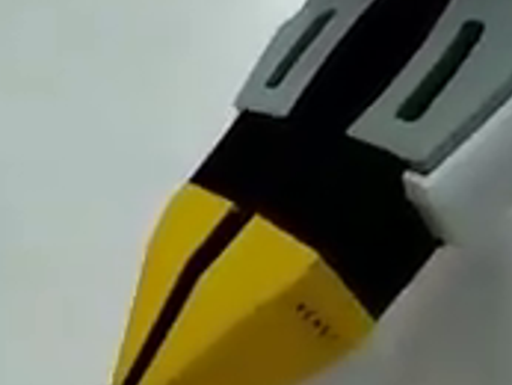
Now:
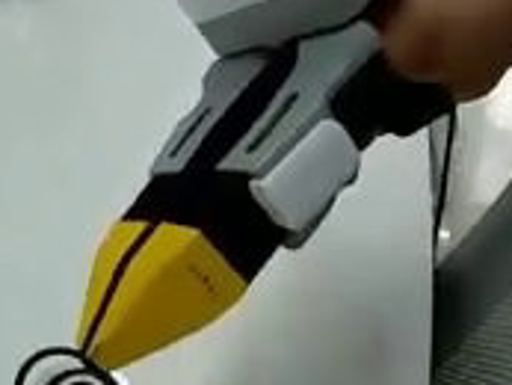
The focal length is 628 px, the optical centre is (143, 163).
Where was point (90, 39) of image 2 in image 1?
out of view
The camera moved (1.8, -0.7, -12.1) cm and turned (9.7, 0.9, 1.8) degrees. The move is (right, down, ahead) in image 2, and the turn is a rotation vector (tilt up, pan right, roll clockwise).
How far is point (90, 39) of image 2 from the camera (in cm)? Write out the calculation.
In image 1: out of view, so can't triangulate
Estimated depth ~ 62.6 cm
